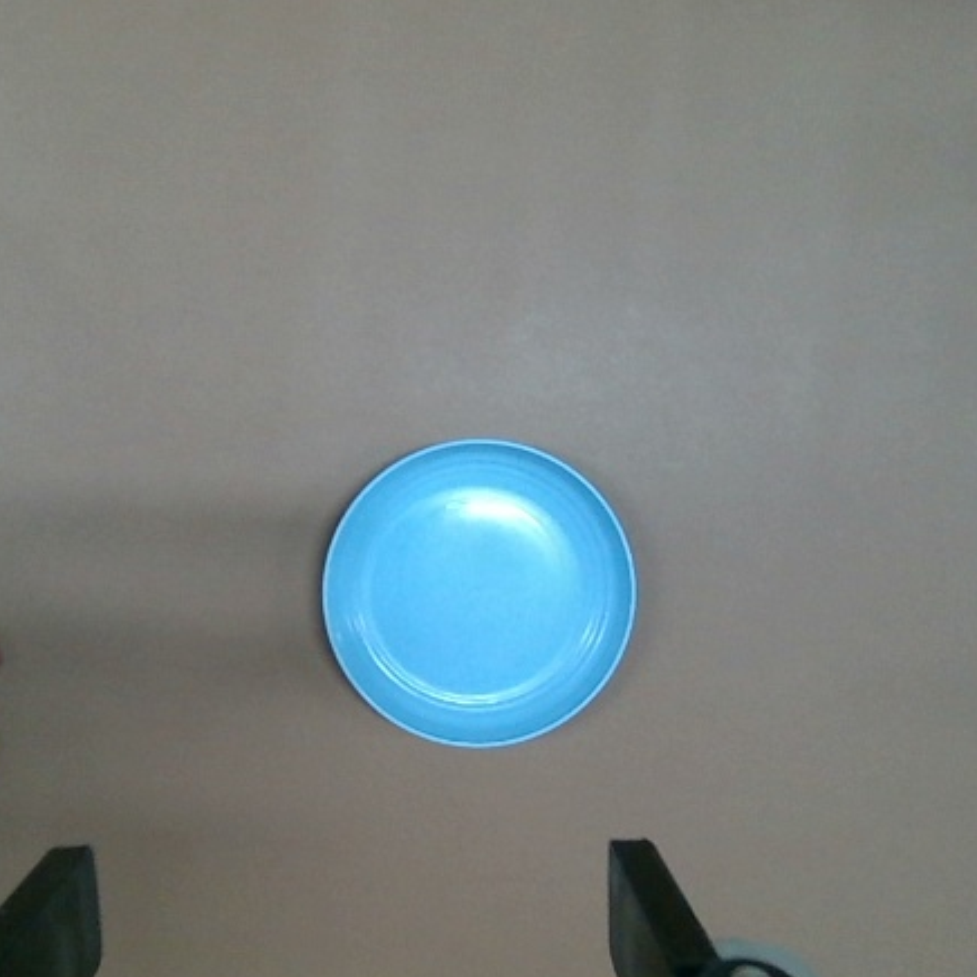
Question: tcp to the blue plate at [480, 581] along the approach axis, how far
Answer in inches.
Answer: 15.9 in

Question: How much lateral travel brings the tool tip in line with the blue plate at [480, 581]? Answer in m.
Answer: 0.059 m right

